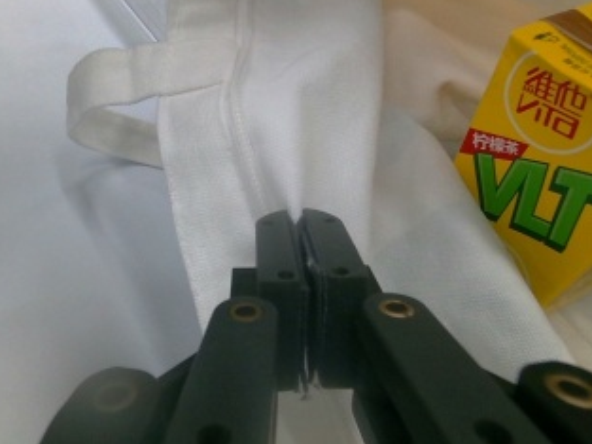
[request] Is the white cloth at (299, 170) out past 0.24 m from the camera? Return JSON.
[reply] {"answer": false}
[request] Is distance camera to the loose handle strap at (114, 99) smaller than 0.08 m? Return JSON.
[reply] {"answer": false}
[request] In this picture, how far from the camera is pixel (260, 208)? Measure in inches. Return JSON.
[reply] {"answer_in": 6}
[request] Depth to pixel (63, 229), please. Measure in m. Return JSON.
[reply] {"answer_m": 0.19}
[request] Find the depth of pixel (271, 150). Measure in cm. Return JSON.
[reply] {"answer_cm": 15}
